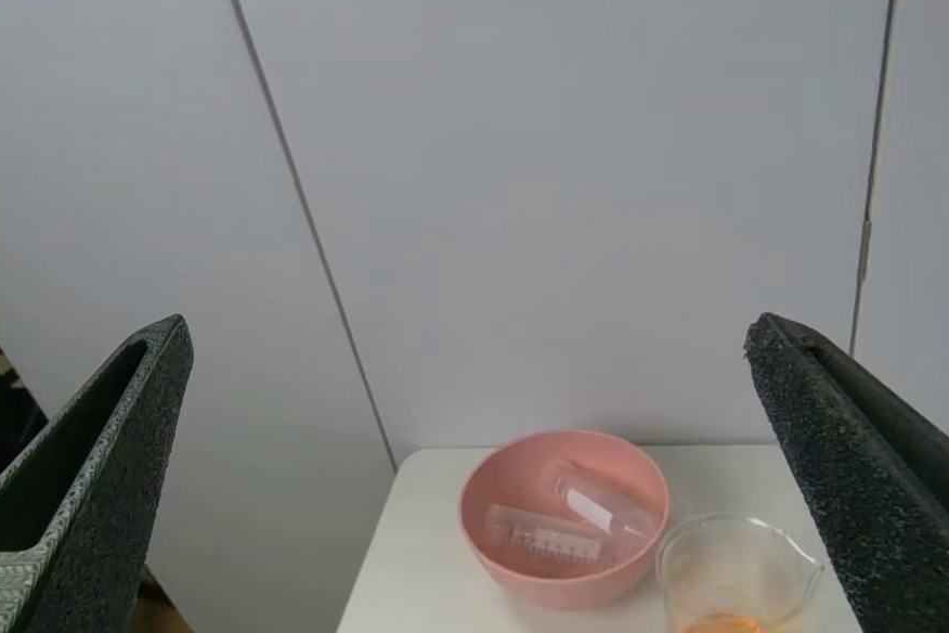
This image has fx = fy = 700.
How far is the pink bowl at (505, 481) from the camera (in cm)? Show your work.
Actual span ≈ 15.0 cm
Edges: (460, 520), (666, 520)
Apparent span = 666 - 460 = 206 px
Depth = focal length * actual span / apparent span = 700 * 15.0 / 206 = 51.0 cm
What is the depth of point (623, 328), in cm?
56.9
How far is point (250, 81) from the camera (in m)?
0.51
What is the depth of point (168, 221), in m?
0.60
